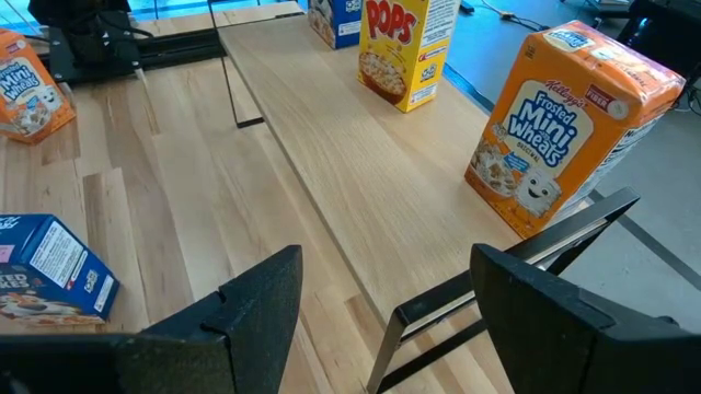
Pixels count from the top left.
The arm's lateral step to align the jaws with the yellow box at (408, 26) is 30 millimeters to the right.
The distance from the fingertips to the orange box at (587, 96) is 149 millimeters.
In the gripper frame, the vertical correction needed to align with the yellow box at (408, 26) is 84 millimeters up.
The alignment correction needed for the blue cereal box at (59, 285) in the gripper frame is 244 millimeters to the left and 105 millimeters down.
